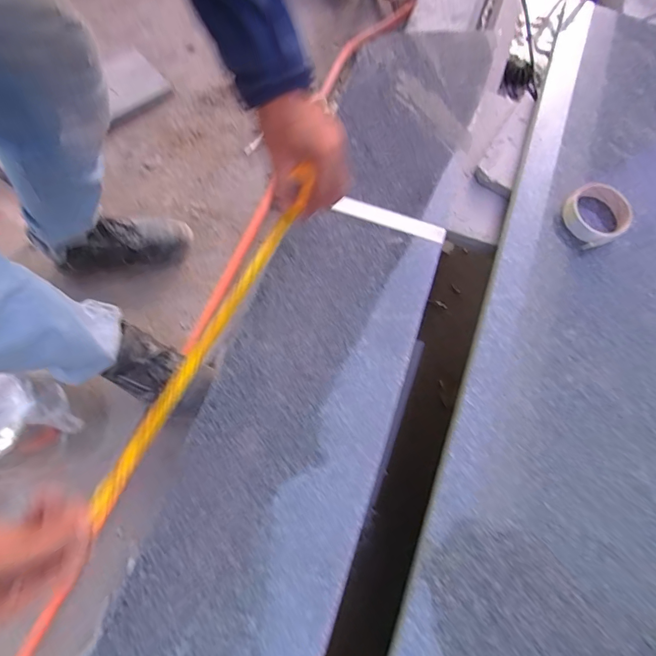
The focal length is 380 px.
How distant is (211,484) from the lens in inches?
17.43

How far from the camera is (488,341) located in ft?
1.603

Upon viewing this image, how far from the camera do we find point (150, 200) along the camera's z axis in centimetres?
89.3

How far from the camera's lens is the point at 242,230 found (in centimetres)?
84.6

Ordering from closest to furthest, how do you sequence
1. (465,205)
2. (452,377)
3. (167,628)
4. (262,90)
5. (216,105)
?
(262,90)
(167,628)
(465,205)
(452,377)
(216,105)

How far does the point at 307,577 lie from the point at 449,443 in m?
0.215

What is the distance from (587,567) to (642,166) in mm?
554

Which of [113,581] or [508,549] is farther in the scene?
[113,581]

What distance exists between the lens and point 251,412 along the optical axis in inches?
18.51

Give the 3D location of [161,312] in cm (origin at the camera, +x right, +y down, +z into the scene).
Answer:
(-34.8, -3.3, 80.0)

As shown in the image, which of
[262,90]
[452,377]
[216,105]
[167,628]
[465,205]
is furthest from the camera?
[216,105]

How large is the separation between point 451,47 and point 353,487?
2.358ft

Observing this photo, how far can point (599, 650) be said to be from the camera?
394 mm

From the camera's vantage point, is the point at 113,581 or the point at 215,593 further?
the point at 113,581

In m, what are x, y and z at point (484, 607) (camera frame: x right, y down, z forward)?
(0.162, 0.290, 0.404)

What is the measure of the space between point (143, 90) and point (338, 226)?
0.818 m

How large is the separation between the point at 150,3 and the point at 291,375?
1265 mm

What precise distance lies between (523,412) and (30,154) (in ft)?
2.262

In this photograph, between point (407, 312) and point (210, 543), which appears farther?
point (407, 312)

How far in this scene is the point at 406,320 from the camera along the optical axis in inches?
20.19

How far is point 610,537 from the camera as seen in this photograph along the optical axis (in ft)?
1.399

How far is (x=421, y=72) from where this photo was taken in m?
0.631

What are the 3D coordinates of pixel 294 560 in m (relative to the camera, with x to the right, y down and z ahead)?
(-0.037, 0.252, 0.420)
